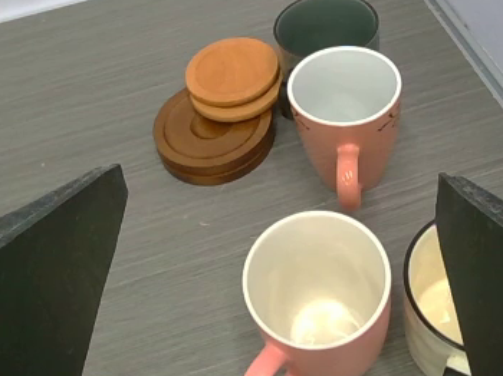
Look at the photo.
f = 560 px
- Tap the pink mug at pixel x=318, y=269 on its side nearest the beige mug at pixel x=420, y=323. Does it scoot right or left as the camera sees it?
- Left.
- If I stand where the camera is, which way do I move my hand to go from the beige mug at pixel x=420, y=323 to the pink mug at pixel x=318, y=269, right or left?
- Left.
